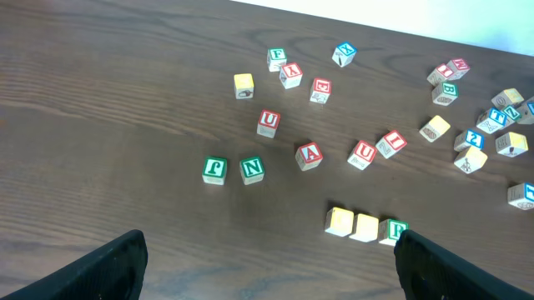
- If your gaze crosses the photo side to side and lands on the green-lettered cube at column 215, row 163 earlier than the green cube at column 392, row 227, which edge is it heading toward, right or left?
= right
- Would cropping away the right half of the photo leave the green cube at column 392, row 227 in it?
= no
